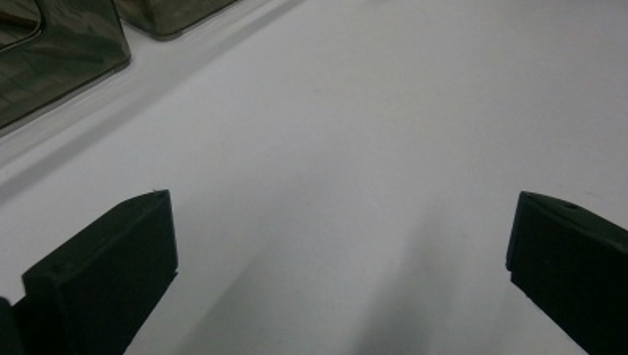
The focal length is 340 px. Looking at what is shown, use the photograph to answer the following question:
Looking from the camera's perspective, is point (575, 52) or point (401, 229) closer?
point (401, 229)

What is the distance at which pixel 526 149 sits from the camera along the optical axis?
0.176 metres

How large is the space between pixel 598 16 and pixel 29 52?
1.235 ft

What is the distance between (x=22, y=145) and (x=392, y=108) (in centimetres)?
17.2

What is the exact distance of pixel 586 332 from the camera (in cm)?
6.5

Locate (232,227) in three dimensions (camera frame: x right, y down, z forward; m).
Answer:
(-0.031, 0.020, 0.132)

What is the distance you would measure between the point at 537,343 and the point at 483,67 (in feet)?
0.535

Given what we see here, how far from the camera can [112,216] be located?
7.5 cm

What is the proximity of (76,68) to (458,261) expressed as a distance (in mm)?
189

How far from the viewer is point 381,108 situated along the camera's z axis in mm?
183

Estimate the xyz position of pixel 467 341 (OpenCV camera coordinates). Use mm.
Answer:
(52, 56, 116)

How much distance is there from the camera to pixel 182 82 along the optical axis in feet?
0.584

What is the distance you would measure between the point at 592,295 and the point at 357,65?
167 millimetres

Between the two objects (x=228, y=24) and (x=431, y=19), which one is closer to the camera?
(x=228, y=24)

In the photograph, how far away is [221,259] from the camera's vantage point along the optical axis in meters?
0.124

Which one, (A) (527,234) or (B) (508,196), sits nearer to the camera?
(A) (527,234)

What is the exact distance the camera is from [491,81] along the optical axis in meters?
0.208

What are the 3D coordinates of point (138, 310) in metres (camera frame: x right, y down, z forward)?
(-0.038, 0.028, 0.072)

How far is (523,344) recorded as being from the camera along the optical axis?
0.117 meters

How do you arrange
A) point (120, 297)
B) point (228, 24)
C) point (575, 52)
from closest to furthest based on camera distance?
point (120, 297), point (228, 24), point (575, 52)

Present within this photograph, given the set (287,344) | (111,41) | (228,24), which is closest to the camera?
(287,344)

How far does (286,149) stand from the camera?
0.520ft

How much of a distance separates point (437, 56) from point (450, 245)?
0.134 m
